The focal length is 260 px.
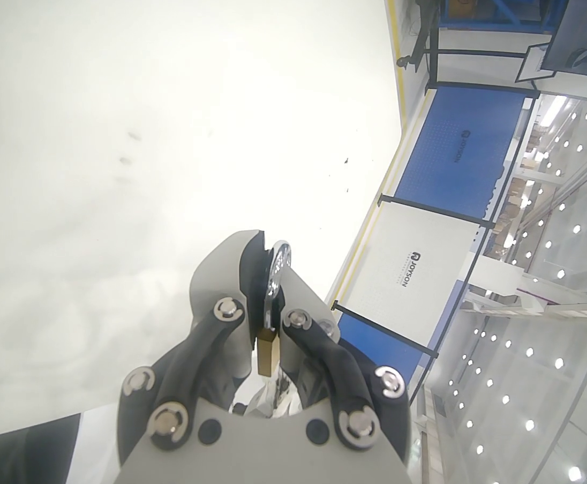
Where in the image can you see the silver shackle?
(280,265)

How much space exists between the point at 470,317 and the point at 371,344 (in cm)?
578.2

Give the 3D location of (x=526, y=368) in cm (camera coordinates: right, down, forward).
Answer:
(519.5, 278.6, 563.8)

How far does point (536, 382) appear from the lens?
5.22m

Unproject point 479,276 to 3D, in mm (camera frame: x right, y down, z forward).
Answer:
(4625, 863, 6626)

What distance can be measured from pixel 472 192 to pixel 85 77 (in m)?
3.22

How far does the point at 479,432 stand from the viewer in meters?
5.79

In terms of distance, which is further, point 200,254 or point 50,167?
point 200,254

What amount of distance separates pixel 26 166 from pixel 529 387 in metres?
7.97

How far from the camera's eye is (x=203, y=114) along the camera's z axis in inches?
7.95

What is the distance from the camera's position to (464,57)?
8.165 ft

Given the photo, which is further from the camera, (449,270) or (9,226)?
(449,270)

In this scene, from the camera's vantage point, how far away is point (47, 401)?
0.17 meters

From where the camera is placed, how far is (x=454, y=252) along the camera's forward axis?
8.692ft

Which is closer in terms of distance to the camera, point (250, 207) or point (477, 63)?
point (250, 207)

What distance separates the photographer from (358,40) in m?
0.35

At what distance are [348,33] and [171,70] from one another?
0.27m

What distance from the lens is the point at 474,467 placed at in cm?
531.9
